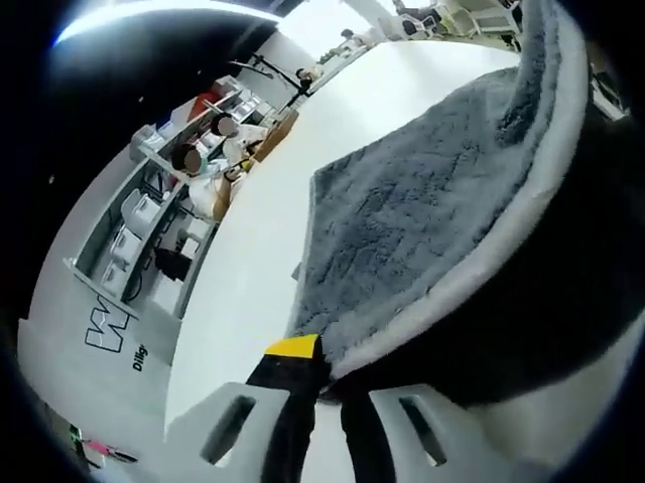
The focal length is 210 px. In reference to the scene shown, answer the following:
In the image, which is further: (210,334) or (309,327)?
(210,334)

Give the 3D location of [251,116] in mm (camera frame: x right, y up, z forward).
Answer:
(-1629, 2705, 3831)

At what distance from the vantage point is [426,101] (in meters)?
0.227

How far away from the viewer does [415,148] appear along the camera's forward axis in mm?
165

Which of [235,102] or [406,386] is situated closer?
[406,386]

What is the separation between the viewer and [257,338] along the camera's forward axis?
230 millimetres

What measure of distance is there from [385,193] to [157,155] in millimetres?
2855

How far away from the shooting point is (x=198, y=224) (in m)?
2.397

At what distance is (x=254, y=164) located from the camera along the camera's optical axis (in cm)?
133.0

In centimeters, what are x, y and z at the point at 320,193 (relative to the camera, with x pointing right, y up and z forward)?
(-0.6, 5.2, 23.1)

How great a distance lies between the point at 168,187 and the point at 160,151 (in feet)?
1.705

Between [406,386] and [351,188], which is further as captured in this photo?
[351,188]

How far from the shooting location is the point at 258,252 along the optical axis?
36.6 cm

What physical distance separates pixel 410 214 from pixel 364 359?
0.313 feet

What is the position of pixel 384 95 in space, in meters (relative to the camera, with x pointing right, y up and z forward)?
(0.119, 0.301, 0.351)

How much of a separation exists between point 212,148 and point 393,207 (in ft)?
10.890

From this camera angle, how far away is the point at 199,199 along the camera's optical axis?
1.452m

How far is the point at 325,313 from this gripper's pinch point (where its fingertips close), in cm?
1.5

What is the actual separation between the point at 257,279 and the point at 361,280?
0.222 meters

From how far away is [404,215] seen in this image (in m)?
0.137

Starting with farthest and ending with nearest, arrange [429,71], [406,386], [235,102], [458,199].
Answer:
[235,102]
[429,71]
[458,199]
[406,386]

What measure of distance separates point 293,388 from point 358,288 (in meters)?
0.083

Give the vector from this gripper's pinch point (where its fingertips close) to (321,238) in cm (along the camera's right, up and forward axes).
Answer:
(-0.2, 5.2, 6.5)

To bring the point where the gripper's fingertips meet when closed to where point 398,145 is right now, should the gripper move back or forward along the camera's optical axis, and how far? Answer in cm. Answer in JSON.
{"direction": "forward", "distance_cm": 6.2}

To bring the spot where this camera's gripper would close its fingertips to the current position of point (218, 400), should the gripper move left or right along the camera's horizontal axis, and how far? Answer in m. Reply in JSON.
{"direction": "left", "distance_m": 0.030}

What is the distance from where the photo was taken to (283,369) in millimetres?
73

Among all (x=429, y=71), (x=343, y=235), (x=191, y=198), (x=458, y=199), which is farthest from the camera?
(x=191, y=198)
